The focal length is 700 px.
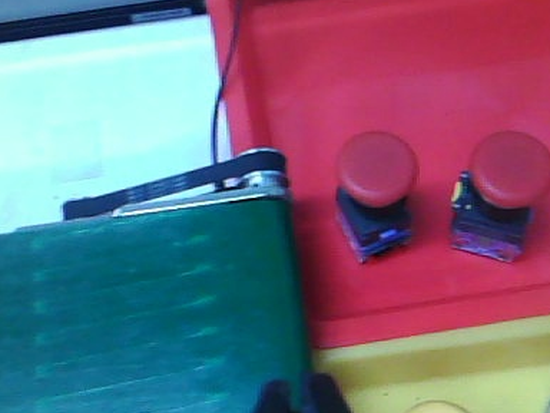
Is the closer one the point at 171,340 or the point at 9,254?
the point at 171,340

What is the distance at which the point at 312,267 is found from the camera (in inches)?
15.30

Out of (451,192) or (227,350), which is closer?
(227,350)

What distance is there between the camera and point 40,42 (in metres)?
0.47

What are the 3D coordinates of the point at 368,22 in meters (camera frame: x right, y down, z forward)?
(0.060, -0.118, 0.458)

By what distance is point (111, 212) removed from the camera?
0.34 metres

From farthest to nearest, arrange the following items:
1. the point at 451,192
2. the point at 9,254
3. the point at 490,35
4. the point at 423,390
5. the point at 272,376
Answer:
1. the point at 490,35
2. the point at 451,192
3. the point at 423,390
4. the point at 9,254
5. the point at 272,376

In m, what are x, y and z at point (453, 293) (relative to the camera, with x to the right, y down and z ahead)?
(0.096, 0.047, 0.377)

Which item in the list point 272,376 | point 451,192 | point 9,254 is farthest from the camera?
point 451,192

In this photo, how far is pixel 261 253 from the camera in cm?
32.1

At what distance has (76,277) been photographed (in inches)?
12.70

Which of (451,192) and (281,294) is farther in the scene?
(451,192)

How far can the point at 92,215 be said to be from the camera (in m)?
0.36

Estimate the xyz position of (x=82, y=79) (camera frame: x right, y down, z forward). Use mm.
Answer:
(-122, -80, 456)

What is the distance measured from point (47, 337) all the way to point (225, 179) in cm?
10.8

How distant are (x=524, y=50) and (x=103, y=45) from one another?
0.875ft

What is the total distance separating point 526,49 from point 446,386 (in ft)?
0.72

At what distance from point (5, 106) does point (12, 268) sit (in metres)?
0.16

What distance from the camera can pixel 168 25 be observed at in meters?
0.47

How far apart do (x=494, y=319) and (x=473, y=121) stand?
0.14 metres

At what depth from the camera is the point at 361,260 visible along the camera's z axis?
1.253 ft

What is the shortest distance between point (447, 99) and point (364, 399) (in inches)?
7.43

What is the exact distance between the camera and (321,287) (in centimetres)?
38.3
